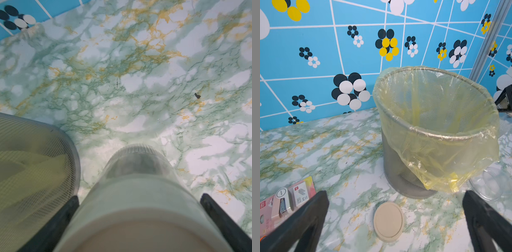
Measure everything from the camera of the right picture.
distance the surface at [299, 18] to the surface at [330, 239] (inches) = 22.6
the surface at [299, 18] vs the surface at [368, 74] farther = surface at [368, 74]
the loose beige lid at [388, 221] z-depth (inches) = 14.8
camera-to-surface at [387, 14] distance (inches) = 19.2
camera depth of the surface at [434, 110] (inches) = 18.0
